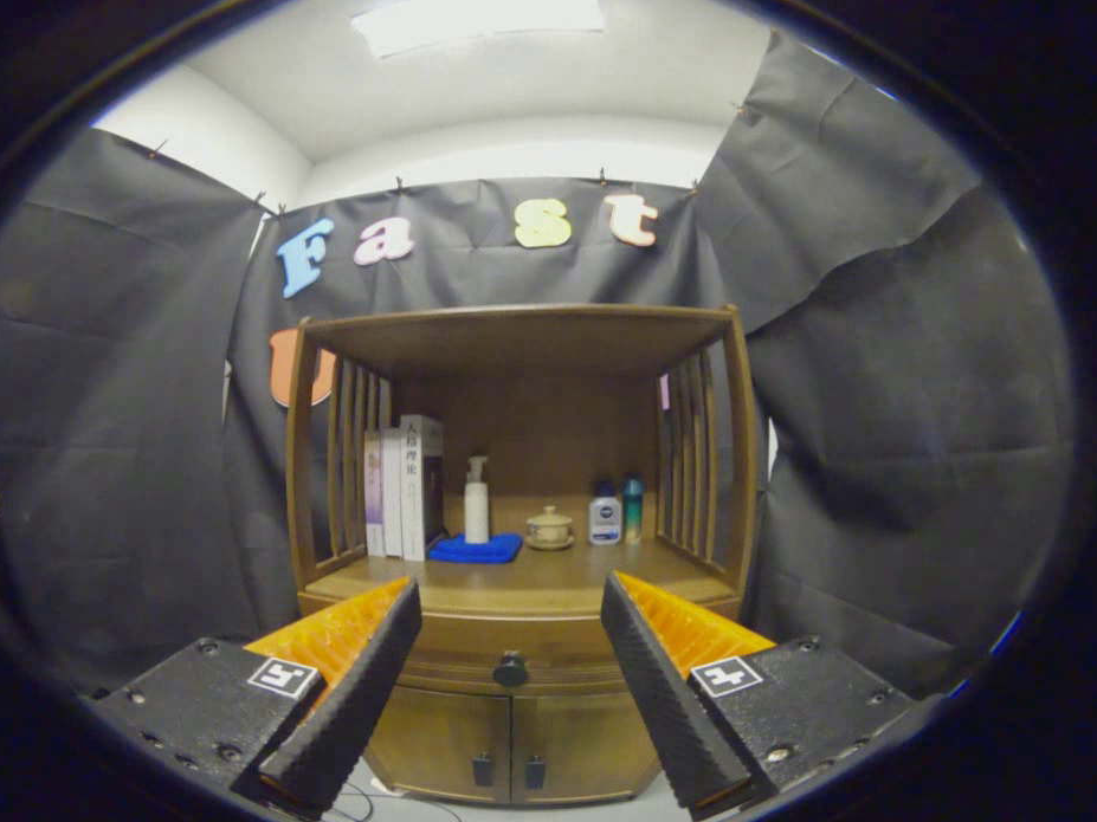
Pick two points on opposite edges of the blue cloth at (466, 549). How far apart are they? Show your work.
Actual size ≈ 14.8 cm
Opposite edges: (429, 550), (518, 548)
Size in pixels = √((518 - 429)² + (550 - 548)²) = 89 px
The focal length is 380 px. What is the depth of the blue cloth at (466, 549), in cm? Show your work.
Depth = focal length × actual size / size in pixels = 380 × 14.8 / 89 = 63.2 cm
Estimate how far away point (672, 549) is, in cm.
59.6
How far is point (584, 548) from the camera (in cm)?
65.9
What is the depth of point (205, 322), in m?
0.84
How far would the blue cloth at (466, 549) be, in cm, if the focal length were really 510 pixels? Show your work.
Depth = focal length × actual size / size in pixels = 510 × 14.8 / 89 = 84.8 cm
